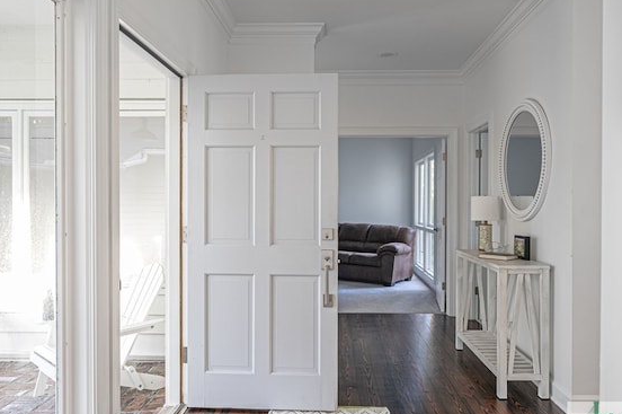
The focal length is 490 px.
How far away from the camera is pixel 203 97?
291cm

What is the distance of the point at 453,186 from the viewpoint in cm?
517

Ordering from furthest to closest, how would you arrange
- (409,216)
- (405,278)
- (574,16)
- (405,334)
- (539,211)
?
1. (409,216)
2. (405,278)
3. (405,334)
4. (539,211)
5. (574,16)

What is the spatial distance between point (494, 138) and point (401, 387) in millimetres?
2279

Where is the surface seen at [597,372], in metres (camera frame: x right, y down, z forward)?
(1.68, 0.97, 2.82)

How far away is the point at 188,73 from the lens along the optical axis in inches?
114

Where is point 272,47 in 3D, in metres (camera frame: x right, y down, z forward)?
(-0.31, -1.28, 3.95)

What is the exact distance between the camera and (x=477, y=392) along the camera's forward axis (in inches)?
124

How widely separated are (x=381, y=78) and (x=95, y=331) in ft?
13.6

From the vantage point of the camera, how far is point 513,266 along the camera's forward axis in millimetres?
3113

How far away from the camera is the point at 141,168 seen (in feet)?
12.6

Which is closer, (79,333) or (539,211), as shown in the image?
(79,333)

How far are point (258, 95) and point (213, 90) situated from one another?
0.27 metres

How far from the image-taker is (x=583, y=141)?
2810 mm

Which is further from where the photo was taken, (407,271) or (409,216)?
(409,216)

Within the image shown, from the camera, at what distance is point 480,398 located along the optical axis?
3045 millimetres

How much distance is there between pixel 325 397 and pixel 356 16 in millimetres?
2660

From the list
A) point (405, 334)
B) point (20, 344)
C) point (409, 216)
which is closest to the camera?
point (20, 344)

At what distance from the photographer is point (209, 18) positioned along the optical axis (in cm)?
331

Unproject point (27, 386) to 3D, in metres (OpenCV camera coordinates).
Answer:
(-1.00, 0.63, 1.75)

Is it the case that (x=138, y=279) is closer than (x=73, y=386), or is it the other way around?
(x=73, y=386)

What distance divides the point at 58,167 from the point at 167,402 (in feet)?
5.91

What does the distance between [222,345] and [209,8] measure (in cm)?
216
